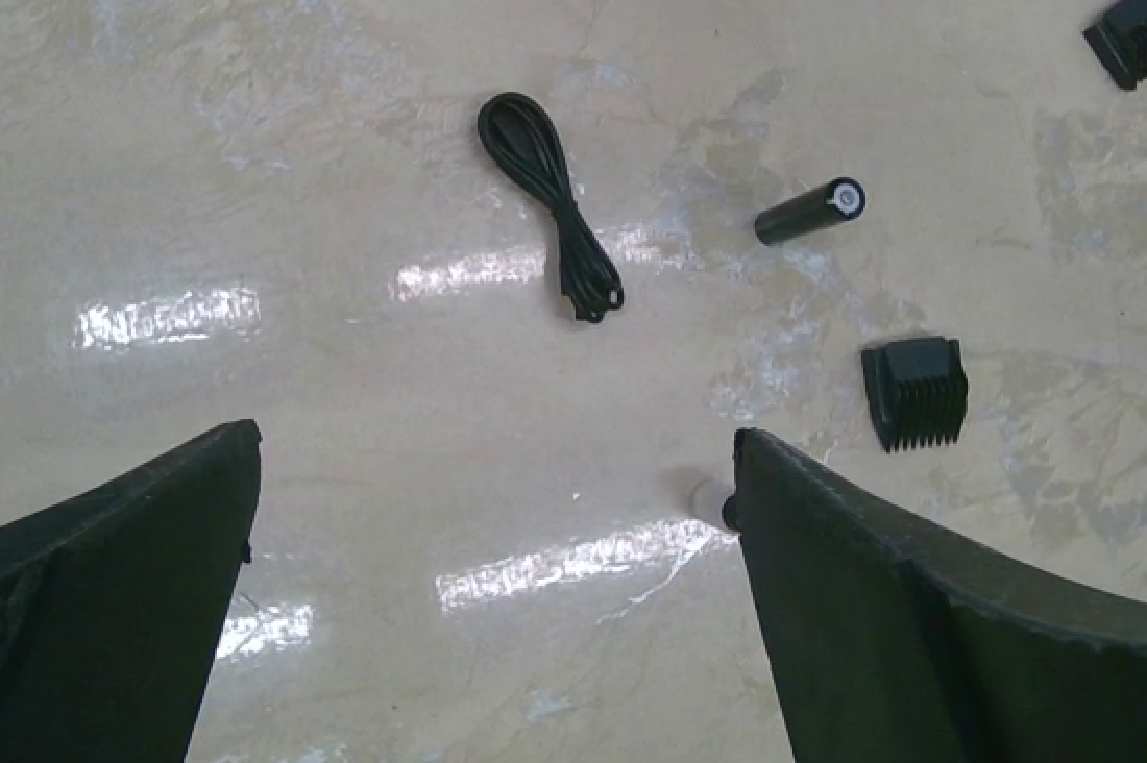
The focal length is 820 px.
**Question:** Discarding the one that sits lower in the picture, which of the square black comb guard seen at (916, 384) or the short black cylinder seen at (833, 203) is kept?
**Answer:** the short black cylinder

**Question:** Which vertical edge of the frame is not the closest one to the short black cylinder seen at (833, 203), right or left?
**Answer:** left

